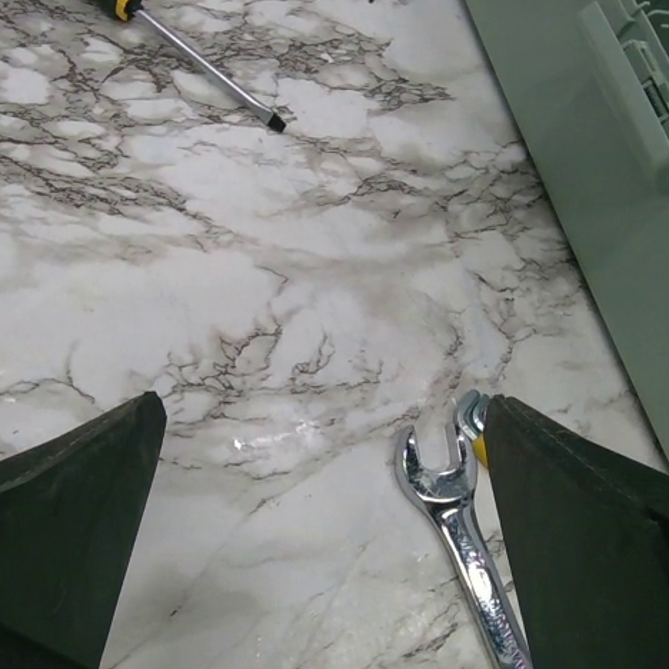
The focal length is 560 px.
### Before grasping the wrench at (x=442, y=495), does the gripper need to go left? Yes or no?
No

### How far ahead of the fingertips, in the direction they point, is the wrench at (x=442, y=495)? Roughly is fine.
3 centimeters

